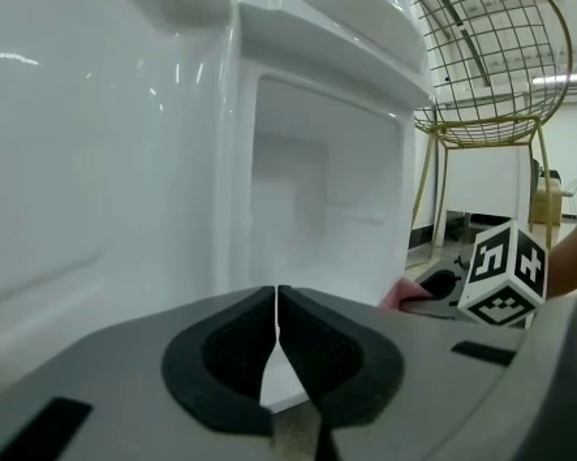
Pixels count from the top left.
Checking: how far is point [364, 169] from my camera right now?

About 0.314 metres

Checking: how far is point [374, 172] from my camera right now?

About 0.298 metres

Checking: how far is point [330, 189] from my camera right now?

About 0.385 metres

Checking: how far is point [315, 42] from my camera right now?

About 0.122 metres

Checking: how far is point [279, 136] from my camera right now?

About 0.319 metres

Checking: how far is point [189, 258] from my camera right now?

About 0.109 metres

